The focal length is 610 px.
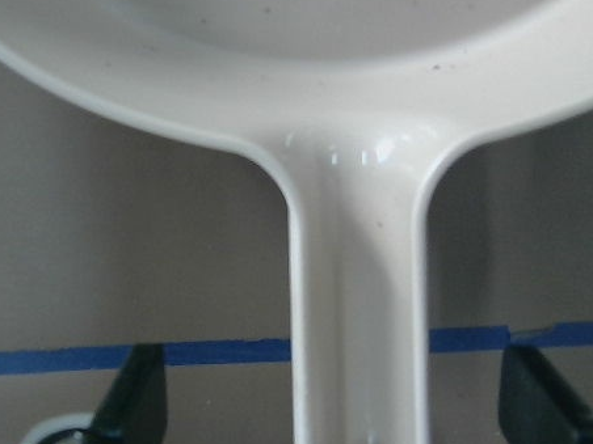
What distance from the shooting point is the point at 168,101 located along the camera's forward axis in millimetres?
168

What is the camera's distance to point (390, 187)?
15.4 centimetres

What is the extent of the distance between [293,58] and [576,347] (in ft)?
0.462

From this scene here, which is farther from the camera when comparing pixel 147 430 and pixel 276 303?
pixel 276 303

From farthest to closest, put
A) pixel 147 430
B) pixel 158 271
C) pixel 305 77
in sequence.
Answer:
pixel 158 271
pixel 305 77
pixel 147 430

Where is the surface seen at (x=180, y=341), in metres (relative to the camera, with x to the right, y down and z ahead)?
(-0.041, 0.042, 0.214)

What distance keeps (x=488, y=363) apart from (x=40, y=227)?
0.535 ft

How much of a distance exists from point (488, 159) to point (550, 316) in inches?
2.41

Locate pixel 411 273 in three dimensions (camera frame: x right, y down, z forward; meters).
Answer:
(0.028, 0.013, 0.150)

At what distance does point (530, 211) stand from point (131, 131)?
0.134 meters

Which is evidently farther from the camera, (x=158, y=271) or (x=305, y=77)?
(x=158, y=271)

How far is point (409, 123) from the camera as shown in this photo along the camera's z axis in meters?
0.162

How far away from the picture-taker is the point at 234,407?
0.221 metres

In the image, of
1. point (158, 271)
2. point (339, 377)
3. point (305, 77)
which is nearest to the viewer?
point (339, 377)

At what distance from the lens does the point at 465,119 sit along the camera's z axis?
16.4cm

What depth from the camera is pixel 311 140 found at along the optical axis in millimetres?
157

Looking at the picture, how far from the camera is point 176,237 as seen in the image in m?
0.205

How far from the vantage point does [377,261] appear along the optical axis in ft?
0.496

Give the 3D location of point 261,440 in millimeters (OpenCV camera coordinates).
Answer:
(-13, 81, 224)

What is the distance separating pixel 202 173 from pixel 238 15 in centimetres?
5.1

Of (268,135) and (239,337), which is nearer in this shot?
(268,135)

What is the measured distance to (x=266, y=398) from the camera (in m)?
0.220
